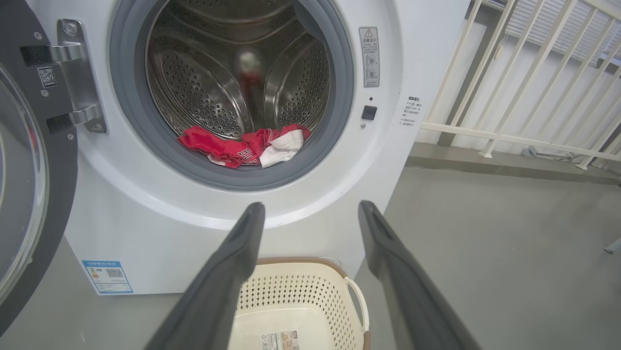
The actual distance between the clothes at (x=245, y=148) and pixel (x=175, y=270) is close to 28 cm.
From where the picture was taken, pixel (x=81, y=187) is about 33 cm away.
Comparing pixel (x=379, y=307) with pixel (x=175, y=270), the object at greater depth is pixel (x=379, y=307).
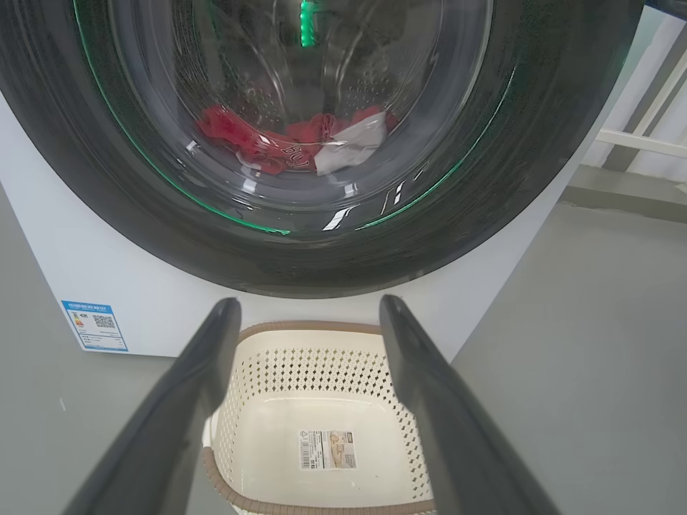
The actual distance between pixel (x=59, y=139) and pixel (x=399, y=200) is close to 30 cm.
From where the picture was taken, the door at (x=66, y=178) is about 27 cm away.
